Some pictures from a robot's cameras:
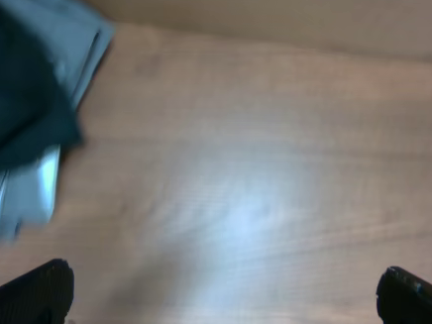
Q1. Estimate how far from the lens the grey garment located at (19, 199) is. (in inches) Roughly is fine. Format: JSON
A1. {"value_in": 13}

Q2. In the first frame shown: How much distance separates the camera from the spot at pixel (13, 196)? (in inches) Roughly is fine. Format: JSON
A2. {"value_in": 13}

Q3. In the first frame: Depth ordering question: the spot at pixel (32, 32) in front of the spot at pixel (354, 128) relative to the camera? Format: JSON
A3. {"value": true}

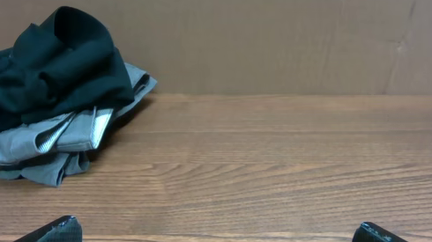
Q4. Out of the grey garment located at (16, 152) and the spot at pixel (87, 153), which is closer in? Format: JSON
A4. {"value": "grey garment located at (16, 152)"}

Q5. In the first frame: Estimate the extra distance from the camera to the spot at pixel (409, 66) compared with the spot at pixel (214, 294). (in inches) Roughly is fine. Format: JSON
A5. {"value_in": 4}

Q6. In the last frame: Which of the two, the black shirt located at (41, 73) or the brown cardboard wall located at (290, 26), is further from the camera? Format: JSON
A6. {"value": "brown cardboard wall"}

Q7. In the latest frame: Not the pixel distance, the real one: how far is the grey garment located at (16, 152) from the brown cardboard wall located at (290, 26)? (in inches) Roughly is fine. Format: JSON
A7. {"value_in": 19}

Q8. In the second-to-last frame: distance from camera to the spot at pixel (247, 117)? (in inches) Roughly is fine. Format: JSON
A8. {"value_in": 18}

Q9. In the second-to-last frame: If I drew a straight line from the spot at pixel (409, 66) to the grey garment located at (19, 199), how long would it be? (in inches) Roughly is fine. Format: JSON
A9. {"value_in": 22}

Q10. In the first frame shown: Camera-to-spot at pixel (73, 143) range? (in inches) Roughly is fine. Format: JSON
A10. {"value_in": 13}

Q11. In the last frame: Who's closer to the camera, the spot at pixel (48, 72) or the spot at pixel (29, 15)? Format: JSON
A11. {"value": "spot at pixel (48, 72)"}

